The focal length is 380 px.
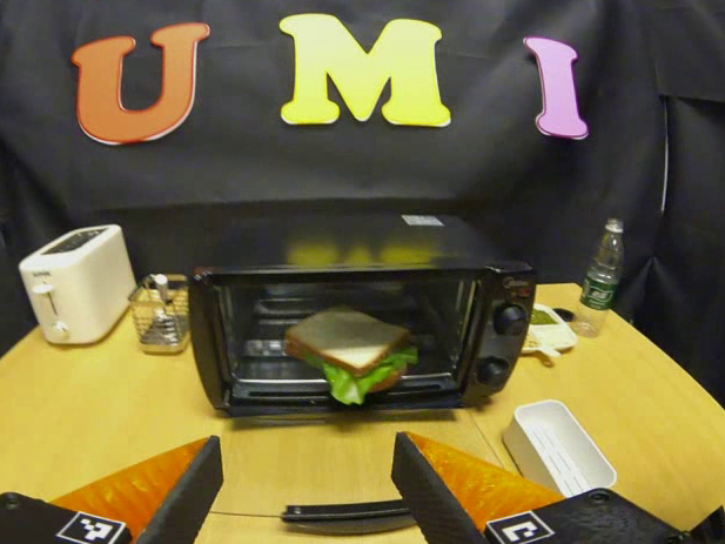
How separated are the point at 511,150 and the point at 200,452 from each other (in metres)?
0.784

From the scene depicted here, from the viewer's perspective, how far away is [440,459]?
11.6cm

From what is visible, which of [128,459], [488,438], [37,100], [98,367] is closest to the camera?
[128,459]

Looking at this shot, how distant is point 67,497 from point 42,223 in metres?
0.817

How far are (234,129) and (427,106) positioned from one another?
0.376 m

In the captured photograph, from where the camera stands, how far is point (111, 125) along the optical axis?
1.824 ft

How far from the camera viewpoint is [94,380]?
1.220 ft

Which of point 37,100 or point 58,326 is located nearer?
point 58,326

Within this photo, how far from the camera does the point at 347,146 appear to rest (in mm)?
661

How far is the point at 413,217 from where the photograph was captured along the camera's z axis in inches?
19.45

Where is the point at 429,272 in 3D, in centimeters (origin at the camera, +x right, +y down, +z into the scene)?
(5.8, 0.0, 31.8)

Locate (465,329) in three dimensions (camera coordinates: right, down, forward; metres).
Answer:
(0.105, 0.064, 0.362)

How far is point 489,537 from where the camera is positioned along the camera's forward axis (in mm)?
65

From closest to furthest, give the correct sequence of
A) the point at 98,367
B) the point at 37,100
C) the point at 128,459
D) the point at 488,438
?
the point at 128,459, the point at 488,438, the point at 98,367, the point at 37,100

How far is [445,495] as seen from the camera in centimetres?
9.3

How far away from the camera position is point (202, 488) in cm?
10.2

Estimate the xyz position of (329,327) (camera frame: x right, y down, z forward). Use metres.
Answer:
(-0.035, 0.068, 0.402)

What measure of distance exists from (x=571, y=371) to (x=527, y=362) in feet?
0.227

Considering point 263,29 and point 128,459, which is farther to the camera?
point 263,29

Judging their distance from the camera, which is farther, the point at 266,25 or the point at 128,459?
the point at 266,25

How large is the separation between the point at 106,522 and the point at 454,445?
0.343 metres

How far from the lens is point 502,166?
2.332 feet

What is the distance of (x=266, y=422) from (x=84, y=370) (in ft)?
0.901
